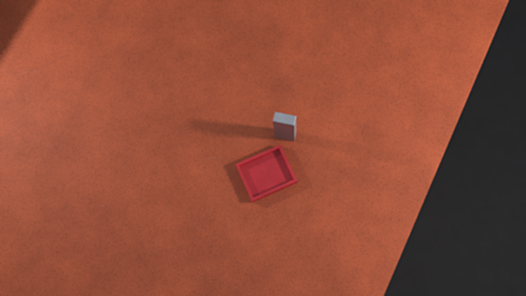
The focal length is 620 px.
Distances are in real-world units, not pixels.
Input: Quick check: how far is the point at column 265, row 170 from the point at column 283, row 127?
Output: 7.7 centimeters
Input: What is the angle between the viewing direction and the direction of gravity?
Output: 16 deg
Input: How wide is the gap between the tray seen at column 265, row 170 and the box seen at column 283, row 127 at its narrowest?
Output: 1.2 centimeters
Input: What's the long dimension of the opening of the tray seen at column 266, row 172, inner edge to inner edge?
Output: 6.3 centimeters
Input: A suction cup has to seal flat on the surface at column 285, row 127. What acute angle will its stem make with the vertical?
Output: 89 deg
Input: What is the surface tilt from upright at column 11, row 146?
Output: 90 deg
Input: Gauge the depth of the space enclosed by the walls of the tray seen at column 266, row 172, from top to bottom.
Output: 0.8 centimeters
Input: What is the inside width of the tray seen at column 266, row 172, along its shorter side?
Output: 5.2 centimeters
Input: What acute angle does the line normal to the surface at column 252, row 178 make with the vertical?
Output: 0 deg
